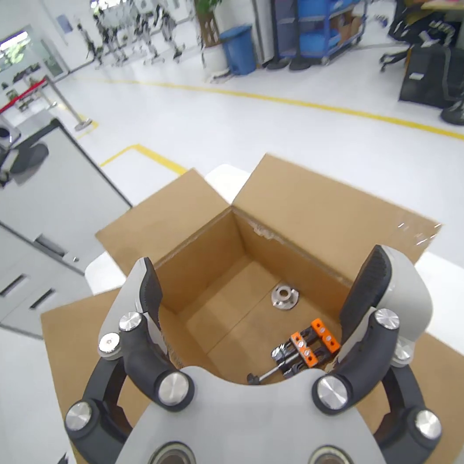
Question: I need the width of the round silver metal flange at pixel (285, 297). Measure in millimetres. No need to be exact.
Answer: I'd put it at 55 millimeters.

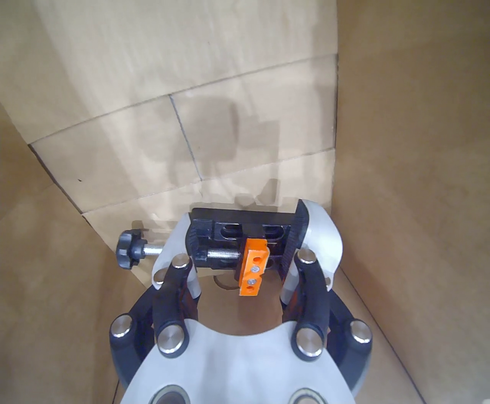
Question: I need the width of the black knob at pixel (130, 247). Measure in millimetres. No need to be exact.
Answer: I'd put it at 22 millimeters.

